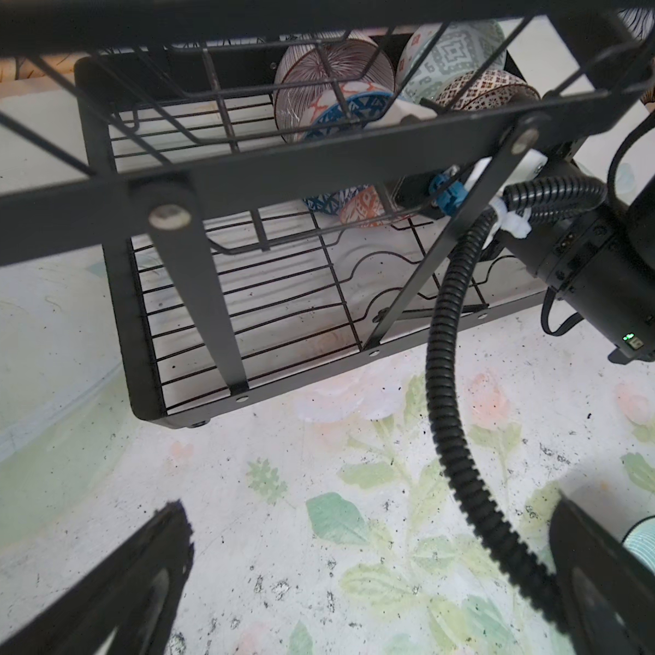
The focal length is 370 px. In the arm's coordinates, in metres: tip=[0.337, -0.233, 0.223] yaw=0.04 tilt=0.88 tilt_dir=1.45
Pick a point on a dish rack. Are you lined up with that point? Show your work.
Dish rack: pixel (262, 296)
Spot straight below the gripper: (317, 497)
Offset right in the picture: about -0.055 m
Offset up in the picture: about 0.151 m
Picture right, in the arm's axes = (cos(yaw), sin(yaw)) = (cos(0.04), sin(0.04)) = (0.999, 0.040)
Picture up, in the arm's axes = (-sin(yaw), cos(yaw)) = (-0.040, 0.999)
Move = offset right * picture right + offset up * picture up = -0.055 * (0.999, 0.040) + 0.151 * (-0.040, 0.999) = (-0.061, 0.149) m
Target = tip + move = (0.337, -0.233) + (-0.061, 0.149) = (0.276, -0.084) m
Length of the move = sqrt((-0.061)^2 + 0.149^2) = 0.161 m
Lined up (within 0.02 m)? 0.161 >= 0.02, so no
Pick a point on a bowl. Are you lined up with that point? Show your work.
Bowl: pixel (499, 85)
Spot straight below the gripper: (317, 497)
Offset right in the picture: about 0.124 m
Offset up in the picture: about 0.283 m
Picture right, in the arm's axes = (cos(yaw), sin(yaw)) = (cos(0.04), sin(0.04)) = (0.999, 0.040)
Picture up, in the arm's axes = (-sin(yaw), cos(yaw)) = (-0.040, 0.999)
Move = offset right * picture right + offset up * picture up = 0.124 * (0.999, 0.040) + 0.283 * (-0.040, 0.999) = (0.113, 0.288) m
Target = tip + move = (0.337, -0.233) + (0.113, 0.288) = (0.450, 0.055) m
Length of the move = sqrt(0.113^2 + 0.288^2) = 0.309 m
Lined up (within 0.02 m)? 0.309 >= 0.02, so no
